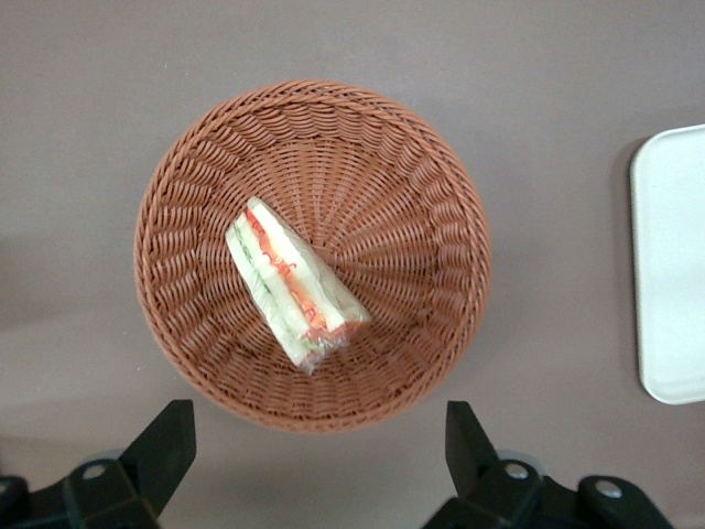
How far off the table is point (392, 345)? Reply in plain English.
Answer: Measured up from the table, point (392, 345) is at 0.6 inches.
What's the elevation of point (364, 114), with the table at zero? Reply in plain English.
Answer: Point (364, 114) is 2.1 inches above the table.
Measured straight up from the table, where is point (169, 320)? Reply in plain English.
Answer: Point (169, 320) is 1.7 inches above the table.
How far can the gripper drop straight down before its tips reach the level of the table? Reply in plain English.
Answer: The tool tip's height over the table is 9.7 inches.
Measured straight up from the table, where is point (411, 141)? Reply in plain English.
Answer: Relative to the table, the height of point (411, 141) is 2.1 inches.
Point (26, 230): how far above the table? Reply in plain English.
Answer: Measured up from the table, point (26, 230) is at 0.0 inches.
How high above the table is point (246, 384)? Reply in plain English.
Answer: Measured up from the table, point (246, 384) is at 1.4 inches.
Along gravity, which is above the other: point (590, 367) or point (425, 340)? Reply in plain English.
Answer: The one that's higher is point (425, 340).
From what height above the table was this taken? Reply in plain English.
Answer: The lens's height over the table is 15.6 inches.
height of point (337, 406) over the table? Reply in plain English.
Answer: Point (337, 406) is 1.7 inches above the table.
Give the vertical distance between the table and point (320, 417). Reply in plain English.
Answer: Point (320, 417) is 2.0 inches above the table.
